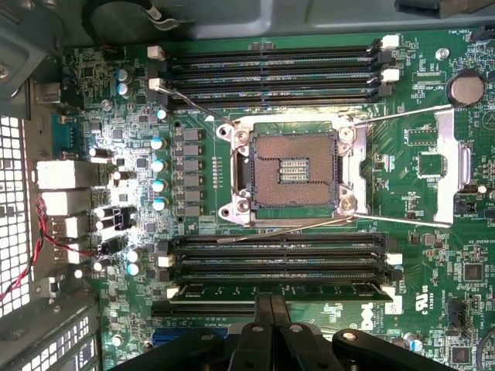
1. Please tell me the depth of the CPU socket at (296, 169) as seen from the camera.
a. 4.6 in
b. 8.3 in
b.
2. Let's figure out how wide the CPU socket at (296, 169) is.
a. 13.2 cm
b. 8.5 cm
b.
